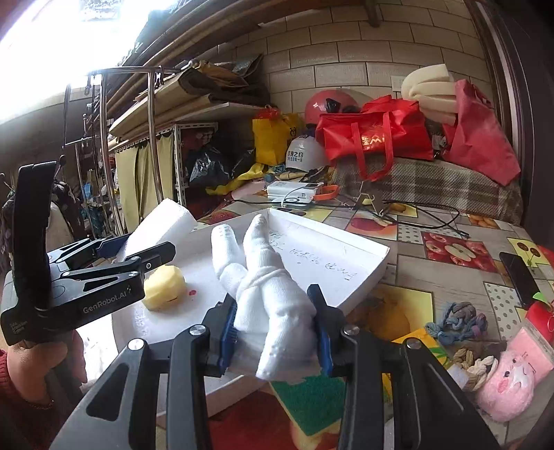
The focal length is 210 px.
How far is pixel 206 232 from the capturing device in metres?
0.338

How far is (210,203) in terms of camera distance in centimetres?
119.6

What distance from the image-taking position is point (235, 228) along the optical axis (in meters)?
0.371

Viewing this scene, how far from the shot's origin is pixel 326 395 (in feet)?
0.345

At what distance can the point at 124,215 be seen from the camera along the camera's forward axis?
1508 millimetres

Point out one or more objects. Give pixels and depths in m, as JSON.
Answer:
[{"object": "worktop", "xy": [450, 242], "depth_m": 0.307}]

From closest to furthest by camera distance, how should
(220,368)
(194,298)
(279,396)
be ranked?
(220,368)
(279,396)
(194,298)

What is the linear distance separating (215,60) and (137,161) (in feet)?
2.911

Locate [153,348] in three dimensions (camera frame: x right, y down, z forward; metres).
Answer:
(-0.048, 0.046, 0.067)

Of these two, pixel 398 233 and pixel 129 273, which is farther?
pixel 398 233

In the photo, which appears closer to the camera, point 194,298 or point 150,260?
point 150,260

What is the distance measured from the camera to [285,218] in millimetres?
381

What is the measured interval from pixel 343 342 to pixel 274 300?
0.034 metres

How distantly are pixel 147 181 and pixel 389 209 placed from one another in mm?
1324

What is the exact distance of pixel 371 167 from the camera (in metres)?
0.611

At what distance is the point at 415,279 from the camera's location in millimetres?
238

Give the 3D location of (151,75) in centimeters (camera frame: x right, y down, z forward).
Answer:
(-51.7, -67.0, 59.3)

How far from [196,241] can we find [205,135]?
3.180ft
